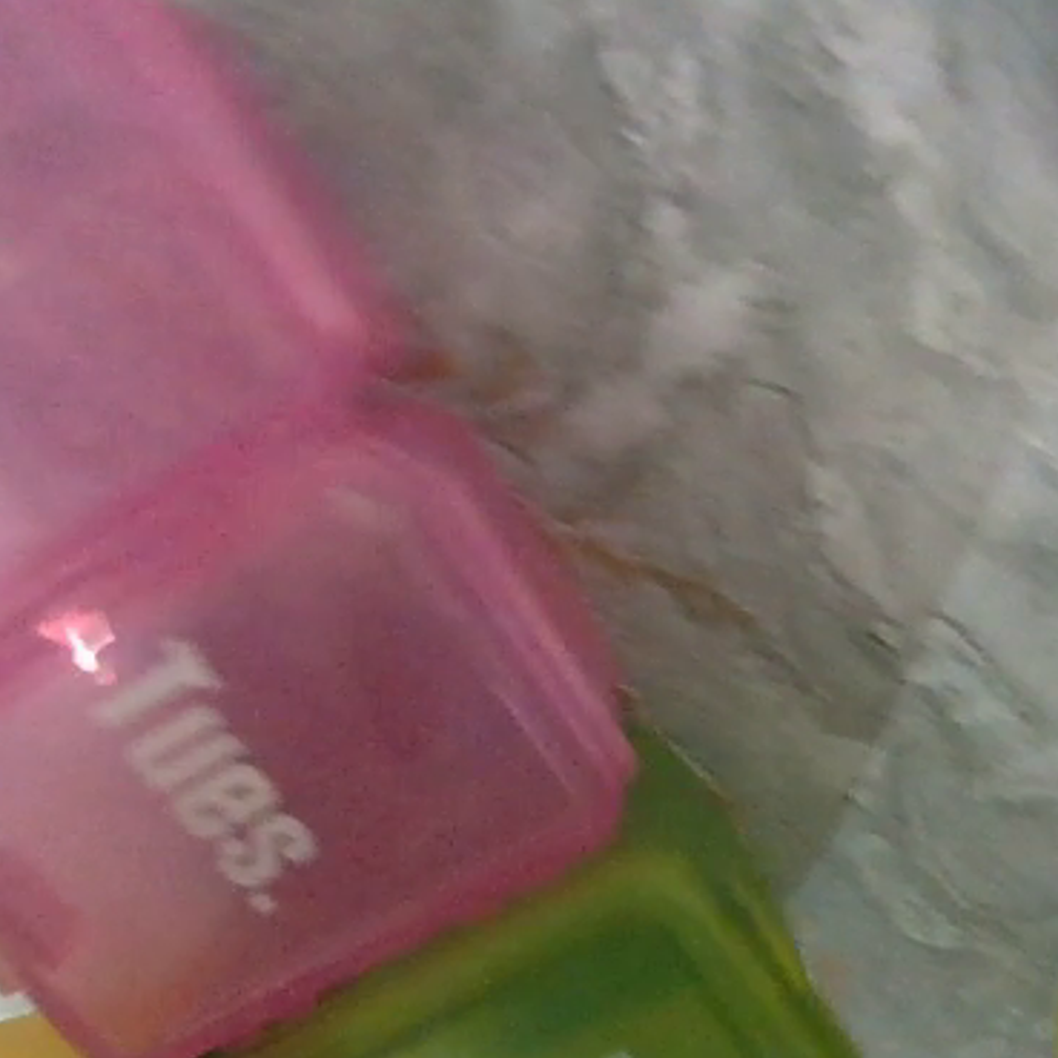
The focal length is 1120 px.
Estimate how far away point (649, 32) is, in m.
0.073
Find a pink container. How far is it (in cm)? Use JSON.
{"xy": [302, 726], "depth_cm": 6.2}
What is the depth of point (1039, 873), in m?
0.093
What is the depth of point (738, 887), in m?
0.073
